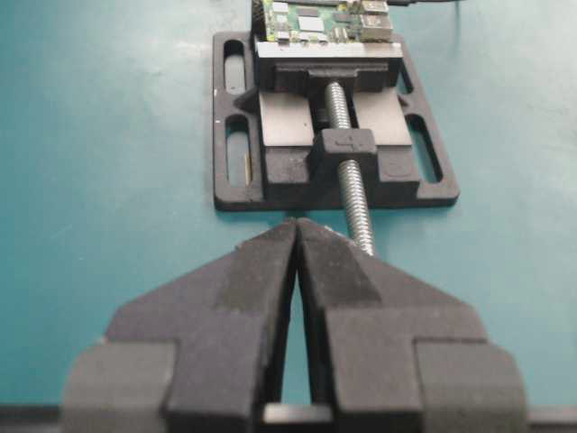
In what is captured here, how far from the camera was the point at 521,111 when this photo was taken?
1.521ft

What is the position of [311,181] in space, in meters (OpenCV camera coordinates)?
(0.021, -0.020, 0.356)

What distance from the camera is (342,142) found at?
0.340 meters

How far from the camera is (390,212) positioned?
385 mm

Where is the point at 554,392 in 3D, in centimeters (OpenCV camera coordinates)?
(15.1, 9.8, 31.2)

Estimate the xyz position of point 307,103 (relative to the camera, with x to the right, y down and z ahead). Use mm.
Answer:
(21, -78, 406)

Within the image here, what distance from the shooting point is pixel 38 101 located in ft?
1.414

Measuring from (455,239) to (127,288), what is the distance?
209mm

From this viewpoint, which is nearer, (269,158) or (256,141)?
(269,158)

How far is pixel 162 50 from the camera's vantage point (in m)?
0.484

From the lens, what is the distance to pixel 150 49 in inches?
19.05

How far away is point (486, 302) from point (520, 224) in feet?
0.240

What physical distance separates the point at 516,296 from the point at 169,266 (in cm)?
21.1

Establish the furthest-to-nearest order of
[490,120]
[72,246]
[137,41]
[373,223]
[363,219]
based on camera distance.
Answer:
[137,41], [490,120], [373,223], [72,246], [363,219]

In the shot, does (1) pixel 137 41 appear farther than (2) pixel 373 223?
Yes

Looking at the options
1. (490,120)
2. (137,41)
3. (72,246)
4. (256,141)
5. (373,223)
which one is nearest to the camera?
(72,246)

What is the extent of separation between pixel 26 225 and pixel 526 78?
1.361 ft

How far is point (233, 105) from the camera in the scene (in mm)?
428

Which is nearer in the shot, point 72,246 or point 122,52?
point 72,246

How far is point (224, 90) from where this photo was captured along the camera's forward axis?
0.438 m

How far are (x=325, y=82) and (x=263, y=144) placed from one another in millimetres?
66

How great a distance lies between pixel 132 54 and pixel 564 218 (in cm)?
35.6

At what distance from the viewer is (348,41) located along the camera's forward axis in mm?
413
